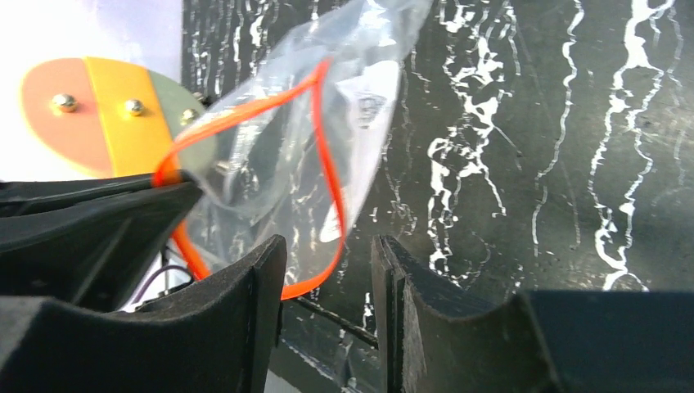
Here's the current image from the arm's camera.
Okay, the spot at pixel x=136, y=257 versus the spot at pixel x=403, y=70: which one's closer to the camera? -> the spot at pixel x=136, y=257
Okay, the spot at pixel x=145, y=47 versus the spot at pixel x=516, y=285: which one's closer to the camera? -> the spot at pixel x=516, y=285
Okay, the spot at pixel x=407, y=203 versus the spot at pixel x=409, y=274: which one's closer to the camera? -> the spot at pixel x=409, y=274
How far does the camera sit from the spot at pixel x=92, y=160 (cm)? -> 40.8 centimetres
